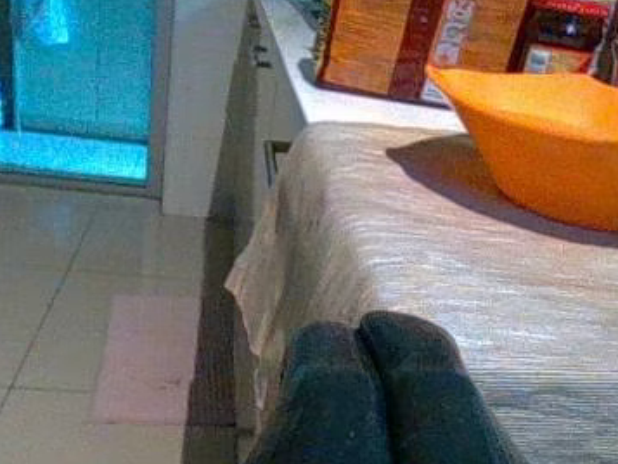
Give me the range from the camera to pixel x=527, y=191. [metres]
0.367 meters
Has pixel x=400, y=210 got more than 0.6 meters of space between it and the camera? (yes/no)
no
How far back from pixel x=392, y=217 is pixel x=487, y=201 along the optical axis (metres)?
0.051 meters
Can you tell me which is farther away, pixel x=345, y=378 or pixel x=527, y=229?
pixel x=527, y=229
Find the depth of pixel x=608, y=208. [metres]
0.345 meters
